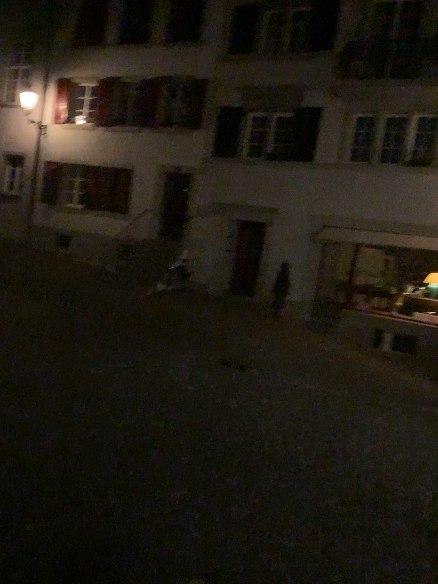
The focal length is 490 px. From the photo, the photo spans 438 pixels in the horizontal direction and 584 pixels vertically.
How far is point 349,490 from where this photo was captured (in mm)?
3873

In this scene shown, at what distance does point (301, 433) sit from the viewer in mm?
4922

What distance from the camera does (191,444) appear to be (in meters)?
4.05

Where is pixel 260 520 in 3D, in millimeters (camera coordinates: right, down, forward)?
(267, 1496, 3102)

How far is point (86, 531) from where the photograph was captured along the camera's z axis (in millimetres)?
2566

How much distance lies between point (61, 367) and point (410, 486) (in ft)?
11.5

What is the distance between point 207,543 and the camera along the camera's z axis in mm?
2764

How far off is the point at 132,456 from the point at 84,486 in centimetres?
61

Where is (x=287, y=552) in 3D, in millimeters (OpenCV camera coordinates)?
(405, 1558, 2844)

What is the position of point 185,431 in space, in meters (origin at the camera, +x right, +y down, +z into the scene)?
(-0.29, 1.28, 4.29)

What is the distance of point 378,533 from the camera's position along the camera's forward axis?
3275 mm

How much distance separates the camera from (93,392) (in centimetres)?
465

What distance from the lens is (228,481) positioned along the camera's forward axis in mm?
3549

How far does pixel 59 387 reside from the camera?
450 centimetres
